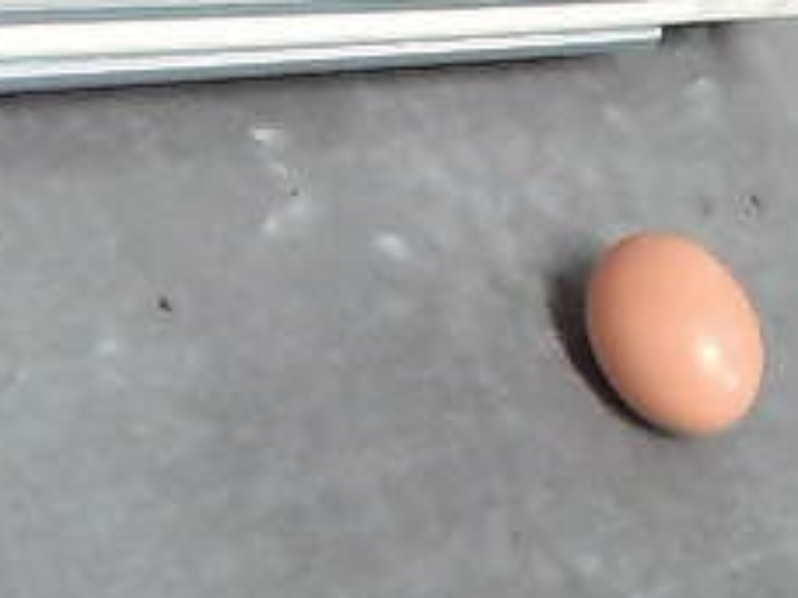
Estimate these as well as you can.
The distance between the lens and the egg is 43 cm.
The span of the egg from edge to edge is 5 cm.
